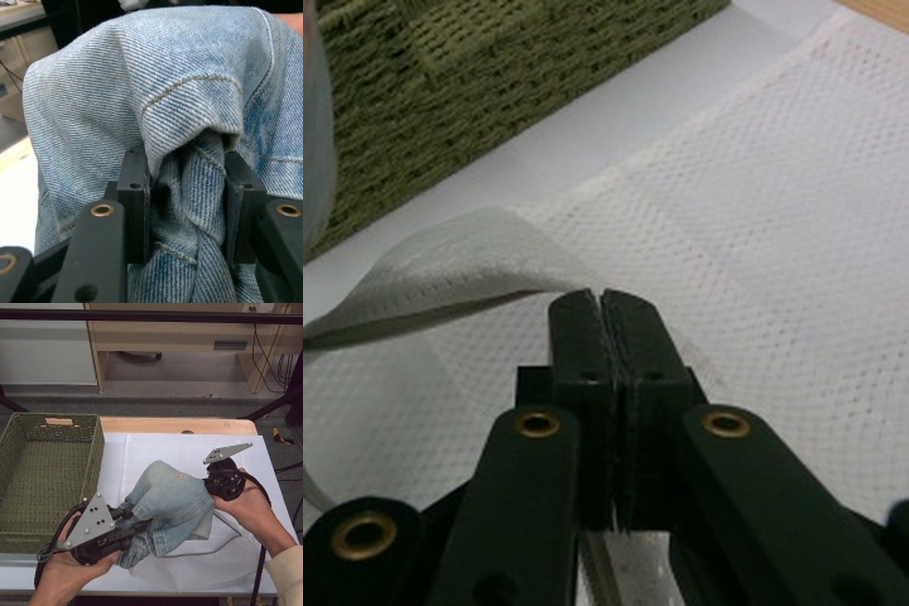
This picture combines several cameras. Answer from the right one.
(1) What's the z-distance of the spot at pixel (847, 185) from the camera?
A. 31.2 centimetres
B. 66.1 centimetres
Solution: A.
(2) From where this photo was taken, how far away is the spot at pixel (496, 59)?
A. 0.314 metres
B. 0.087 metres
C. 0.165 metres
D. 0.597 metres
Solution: A.
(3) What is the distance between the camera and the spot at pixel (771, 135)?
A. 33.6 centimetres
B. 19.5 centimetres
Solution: A.
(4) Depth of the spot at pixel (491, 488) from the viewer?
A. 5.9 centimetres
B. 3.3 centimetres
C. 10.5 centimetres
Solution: A.
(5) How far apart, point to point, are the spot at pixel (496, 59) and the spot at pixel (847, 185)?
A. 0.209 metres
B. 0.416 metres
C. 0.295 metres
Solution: A.
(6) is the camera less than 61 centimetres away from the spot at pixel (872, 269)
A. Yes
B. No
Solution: A.
